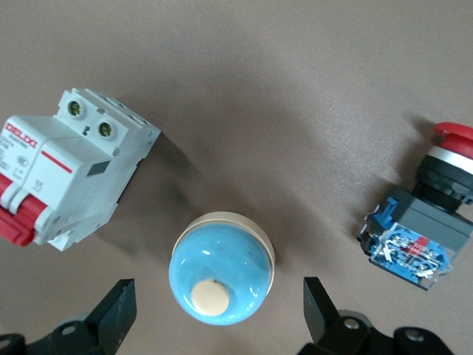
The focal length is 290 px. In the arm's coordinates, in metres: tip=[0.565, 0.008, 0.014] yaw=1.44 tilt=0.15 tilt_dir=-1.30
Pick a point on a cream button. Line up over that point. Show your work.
Cream button: pixel (210, 297)
Spot straight below the gripper: (219, 282)
Gap right in the picture: about -0.001 m
Gap up in the picture: about 0.002 m
Picture right, in the arm's axes = (cos(yaw), sin(yaw)) = (cos(1.44), sin(1.44)) = (0.130, 0.991)
Picture up, in the arm's axes = (-sin(yaw), cos(yaw)) = (-0.991, 0.130)
Move = gap right * picture right + gap up * picture up = -0.001 * (0.130, 0.991) + 0.002 * (-0.991, 0.130) = (-0.002, -0.001) m
New position = tip + move = (0.565, 0.008) + (-0.002, -0.001) = (0.563, 0.007) m
Distance to move = sqrt((-0.002)^2 + (-0.001)^2) = 0.002 m
Lined up before the move (within 0.02 m)? 0.002 < 0.02, so yes
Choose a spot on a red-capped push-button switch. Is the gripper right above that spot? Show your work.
Red-capped push-button switch: pixel (426, 221)
Spot straight below the gripper: (219, 282)
Gap right in the picture: about 0.103 m
Gap up in the picture: about 0.043 m
Picture right, in the arm's axes = (cos(yaw), sin(yaw)) = (cos(1.44), sin(1.44)) = (0.130, 0.991)
Picture up, in the arm's axes = (-sin(yaw), cos(yaw)) = (-0.991, 0.130)
Move = gap right * picture right + gap up * picture up = 0.103 * (0.130, 0.991) + 0.043 * (-0.991, 0.130) = (-0.029, 0.108) m
New position = tip + move = (0.565, 0.008) + (-0.029, 0.108) = (0.536, 0.116) m
Distance to move = sqrt((-0.029)^2 + 0.108^2) = 0.112 m
Lined up (within 0.02 m)? 0.112 >= 0.02, so no
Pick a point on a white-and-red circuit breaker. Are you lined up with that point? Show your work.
White-and-red circuit breaker: pixel (62, 177)
Spot straight below the gripper: (219, 282)
Gap right in the picture: about -0.054 m
Gap up in the picture: about 0.068 m
Picture right, in the arm's axes = (cos(yaw), sin(yaw)) = (cos(1.44), sin(1.44)) = (0.130, 0.991)
Picture up, in the arm's axes = (-sin(yaw), cos(yaw)) = (-0.991, 0.130)
Move = gap right * picture right + gap up * picture up = -0.054 * (0.130, 0.991) + 0.068 * (-0.991, 0.130) = (-0.074, -0.045) m
New position = tip + move = (0.565, 0.008) + (-0.074, -0.045) = (0.491, -0.037) m
Distance to move = sqrt((-0.074)^2 + (-0.045)^2) = 0.087 m
Lined up (within 0.02 m)? 0.087 >= 0.02, so no
